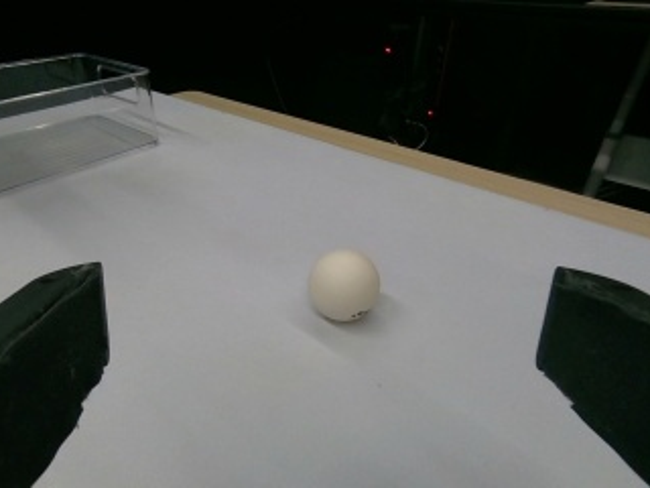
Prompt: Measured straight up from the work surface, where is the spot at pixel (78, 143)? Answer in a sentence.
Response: Its height is 2.8 cm.

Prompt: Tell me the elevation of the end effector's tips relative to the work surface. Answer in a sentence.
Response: I'd estimate 10.7 cm.

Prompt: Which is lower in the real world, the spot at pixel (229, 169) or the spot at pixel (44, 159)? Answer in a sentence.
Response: It's the spot at pixel (229, 169).

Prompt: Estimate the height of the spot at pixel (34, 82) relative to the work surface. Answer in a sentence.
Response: Its height is 6.6 cm.

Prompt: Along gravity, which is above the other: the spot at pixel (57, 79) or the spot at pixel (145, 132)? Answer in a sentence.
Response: The spot at pixel (57, 79) is higher.

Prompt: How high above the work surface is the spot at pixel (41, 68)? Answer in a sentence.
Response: It's 7.8 cm up.

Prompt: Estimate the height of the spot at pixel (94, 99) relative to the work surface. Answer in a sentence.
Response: It's 6.7 cm up.

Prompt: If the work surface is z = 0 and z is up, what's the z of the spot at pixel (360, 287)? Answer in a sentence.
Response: It's 2.9 cm up.

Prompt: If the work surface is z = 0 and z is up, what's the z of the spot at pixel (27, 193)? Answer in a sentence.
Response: Its height is 0.0 cm.

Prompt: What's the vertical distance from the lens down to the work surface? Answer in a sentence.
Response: It's 17.4 cm up.

